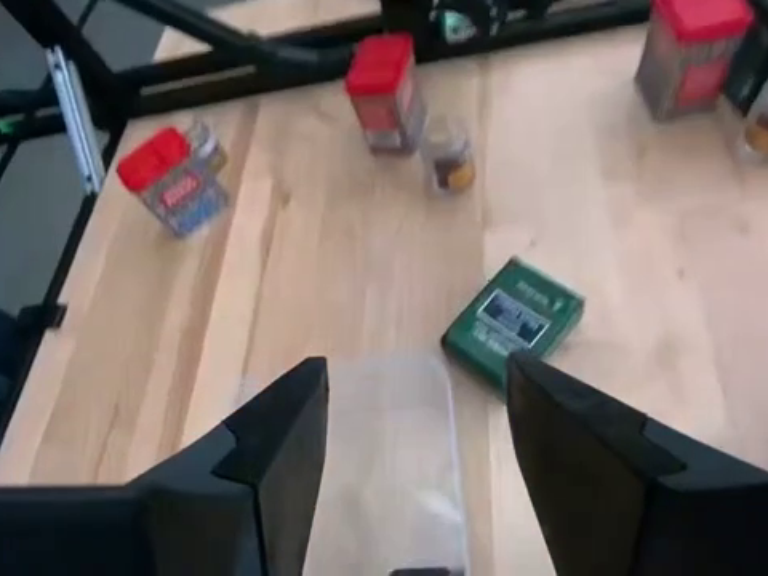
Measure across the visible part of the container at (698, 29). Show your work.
True size ≈ 6.0 cm
Edge pixels: (645, 46), (728, 66)
Size in pixels = √((728 − 645)² + (66 − 46)²) = 85 px
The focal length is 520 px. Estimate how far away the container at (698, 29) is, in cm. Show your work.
Distance = focal length × true size / size in pixels = 520 × 6.0 / 85 = 36.7 cm
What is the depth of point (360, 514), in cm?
33.8
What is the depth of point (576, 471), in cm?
7.4
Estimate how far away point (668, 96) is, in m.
0.392
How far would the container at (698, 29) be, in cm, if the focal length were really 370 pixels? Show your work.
Distance = focal length × true size / size in pixels = 370 × 6.0 / 85 = 26.1 cm
